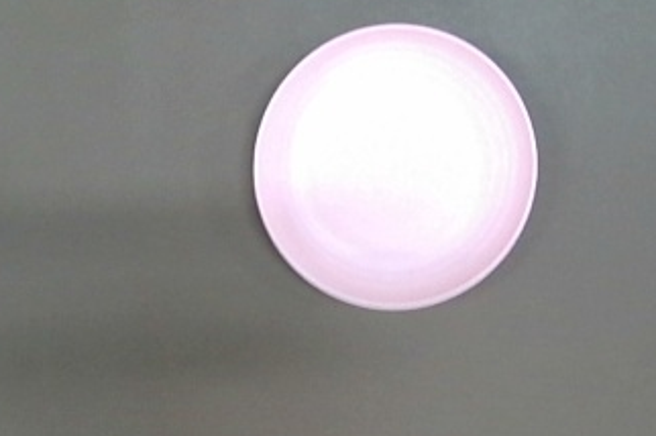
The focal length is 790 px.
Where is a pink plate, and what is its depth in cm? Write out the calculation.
Position in the image: (392, 168)
Opposite edges: (395, 25), (395, 310)
Size in pixels = 310 - 25 = 285 px
Actual size: about 20.0 cm
Distance from the camera = focal length * actual size / size in pixels = 790 * 20.0 / 285 = 55.4 cm
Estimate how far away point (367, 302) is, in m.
0.572
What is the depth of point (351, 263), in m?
0.576
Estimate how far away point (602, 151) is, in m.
0.573
